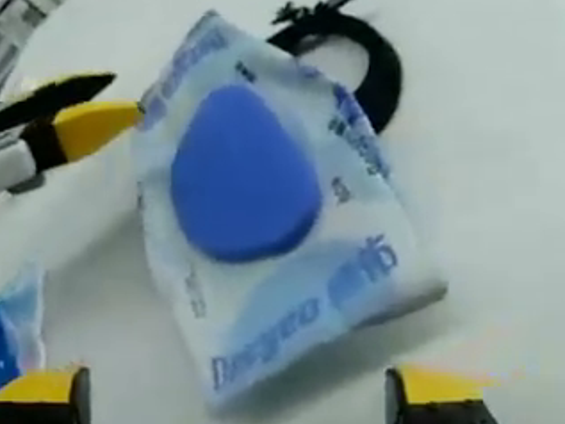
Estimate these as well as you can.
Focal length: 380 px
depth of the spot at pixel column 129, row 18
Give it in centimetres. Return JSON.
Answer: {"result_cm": 43}
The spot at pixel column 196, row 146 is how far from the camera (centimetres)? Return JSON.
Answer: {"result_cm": 21}
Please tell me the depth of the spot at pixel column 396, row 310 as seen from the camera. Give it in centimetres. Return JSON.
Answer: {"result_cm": 12}
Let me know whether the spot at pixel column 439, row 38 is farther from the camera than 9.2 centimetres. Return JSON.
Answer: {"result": true}
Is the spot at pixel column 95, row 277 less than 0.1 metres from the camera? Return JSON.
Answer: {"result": false}
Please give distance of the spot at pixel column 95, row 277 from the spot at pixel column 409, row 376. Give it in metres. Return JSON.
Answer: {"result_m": 0.21}
